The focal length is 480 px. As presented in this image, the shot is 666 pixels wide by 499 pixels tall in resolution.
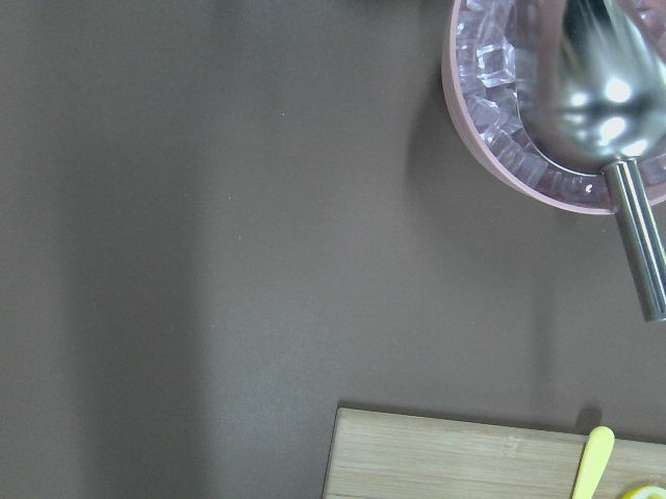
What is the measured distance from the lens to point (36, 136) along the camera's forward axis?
1.135 ft

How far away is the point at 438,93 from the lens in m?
0.37

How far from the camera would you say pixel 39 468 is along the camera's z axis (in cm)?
36.8

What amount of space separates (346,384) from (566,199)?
0.706 ft

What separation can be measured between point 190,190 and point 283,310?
0.378ft

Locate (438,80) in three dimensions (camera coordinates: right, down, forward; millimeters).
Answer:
(81, -130, 372)

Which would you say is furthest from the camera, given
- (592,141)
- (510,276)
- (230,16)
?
(510,276)

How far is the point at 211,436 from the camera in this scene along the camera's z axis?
0.38 meters

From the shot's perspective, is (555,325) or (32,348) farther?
(555,325)

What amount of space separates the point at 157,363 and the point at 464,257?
0.26 meters

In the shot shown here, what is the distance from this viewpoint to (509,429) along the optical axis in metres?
0.40

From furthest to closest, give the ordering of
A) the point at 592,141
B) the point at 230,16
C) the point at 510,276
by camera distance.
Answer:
the point at 510,276
the point at 230,16
the point at 592,141

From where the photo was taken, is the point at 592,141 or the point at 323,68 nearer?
the point at 592,141

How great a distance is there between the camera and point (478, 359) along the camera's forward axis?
397 millimetres

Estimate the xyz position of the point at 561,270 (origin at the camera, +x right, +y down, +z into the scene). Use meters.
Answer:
(0.187, 0.019, 0.397)

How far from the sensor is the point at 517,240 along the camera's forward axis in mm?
391

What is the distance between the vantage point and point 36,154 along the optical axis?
347mm

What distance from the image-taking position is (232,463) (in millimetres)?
384

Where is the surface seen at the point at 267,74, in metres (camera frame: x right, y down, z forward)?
(-0.049, -0.130, 0.358)

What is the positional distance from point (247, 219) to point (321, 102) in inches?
4.15

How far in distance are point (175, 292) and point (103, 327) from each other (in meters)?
0.06

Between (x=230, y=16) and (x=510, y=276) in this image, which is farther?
(x=510, y=276)

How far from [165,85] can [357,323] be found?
231 mm
